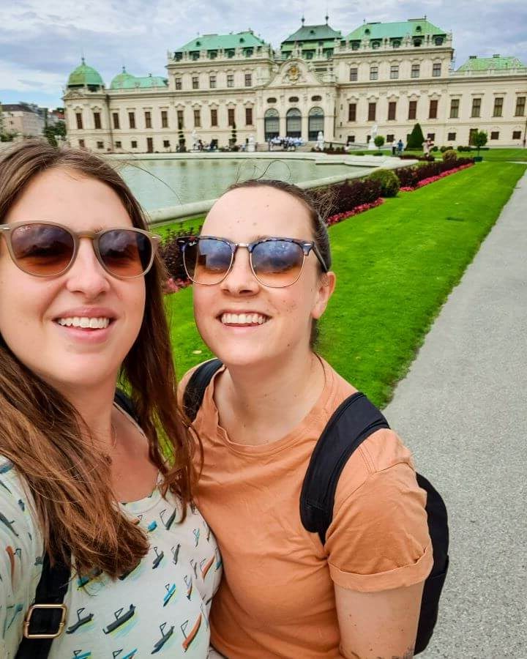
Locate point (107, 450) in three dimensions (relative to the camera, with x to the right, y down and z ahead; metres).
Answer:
(-0.42, 0.33, 1.41)

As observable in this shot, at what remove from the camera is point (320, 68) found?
66.4 m

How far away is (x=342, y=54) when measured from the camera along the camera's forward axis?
61.2m

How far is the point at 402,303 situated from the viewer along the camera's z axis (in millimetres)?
6863

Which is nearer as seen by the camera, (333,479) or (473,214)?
(333,479)

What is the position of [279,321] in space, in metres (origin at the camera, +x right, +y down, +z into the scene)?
(0.05, -0.02, 1.50)

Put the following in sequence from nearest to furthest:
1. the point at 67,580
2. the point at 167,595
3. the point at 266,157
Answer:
the point at 67,580
the point at 167,595
the point at 266,157

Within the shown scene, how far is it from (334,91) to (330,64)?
8877 millimetres

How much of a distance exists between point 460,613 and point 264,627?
4.86 feet

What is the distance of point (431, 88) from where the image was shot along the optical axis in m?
58.6

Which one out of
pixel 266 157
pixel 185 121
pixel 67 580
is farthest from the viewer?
pixel 185 121

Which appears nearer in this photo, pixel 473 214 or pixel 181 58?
pixel 473 214

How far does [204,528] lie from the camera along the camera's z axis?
5.08 ft

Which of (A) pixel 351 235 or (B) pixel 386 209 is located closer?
(A) pixel 351 235

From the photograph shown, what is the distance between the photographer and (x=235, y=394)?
1767 millimetres

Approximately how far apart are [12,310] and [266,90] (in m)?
66.9

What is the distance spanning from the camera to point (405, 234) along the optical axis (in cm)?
1090

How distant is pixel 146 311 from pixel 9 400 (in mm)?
535

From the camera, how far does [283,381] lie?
1604mm

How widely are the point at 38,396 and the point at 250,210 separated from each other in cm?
78

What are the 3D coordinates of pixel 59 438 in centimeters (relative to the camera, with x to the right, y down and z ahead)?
(-47, 25, 119)

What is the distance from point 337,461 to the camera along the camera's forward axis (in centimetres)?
135

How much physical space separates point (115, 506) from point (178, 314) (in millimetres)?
5427
